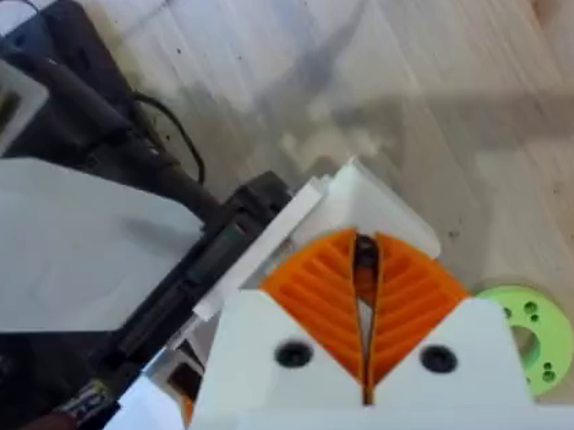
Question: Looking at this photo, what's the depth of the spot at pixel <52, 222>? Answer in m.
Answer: 0.159

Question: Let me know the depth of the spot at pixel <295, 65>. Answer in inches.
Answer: 14.7

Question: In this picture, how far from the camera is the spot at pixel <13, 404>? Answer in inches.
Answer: 63.1

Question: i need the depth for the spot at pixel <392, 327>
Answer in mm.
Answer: 134

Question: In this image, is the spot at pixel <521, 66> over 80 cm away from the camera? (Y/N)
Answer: N

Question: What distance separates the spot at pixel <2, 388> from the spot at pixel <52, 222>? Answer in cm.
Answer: 166.2

